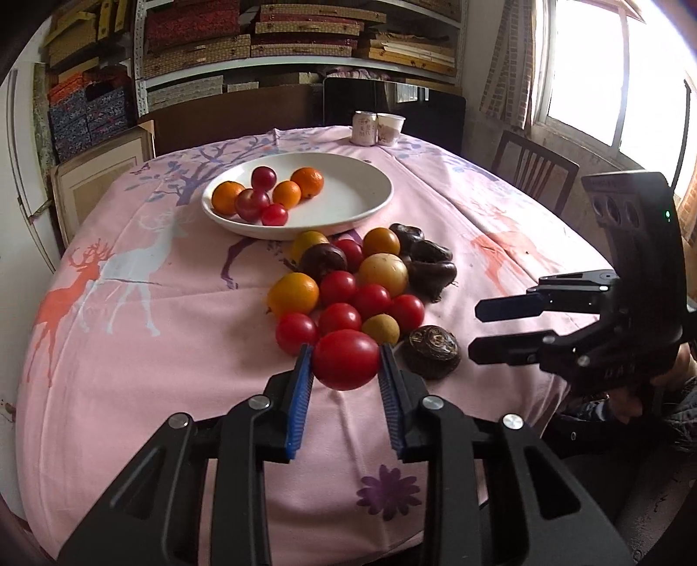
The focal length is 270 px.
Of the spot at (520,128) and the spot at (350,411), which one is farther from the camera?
The spot at (520,128).
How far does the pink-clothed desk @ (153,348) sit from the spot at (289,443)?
About 6.9 in.
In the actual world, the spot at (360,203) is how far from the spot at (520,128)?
About 59.4 in.
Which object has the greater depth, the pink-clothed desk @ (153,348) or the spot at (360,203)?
The spot at (360,203).
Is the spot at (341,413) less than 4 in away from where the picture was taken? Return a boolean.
False
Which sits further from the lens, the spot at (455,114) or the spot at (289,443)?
The spot at (455,114).
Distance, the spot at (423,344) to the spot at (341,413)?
About 2.8 in.
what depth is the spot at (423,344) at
About 6.8 in.
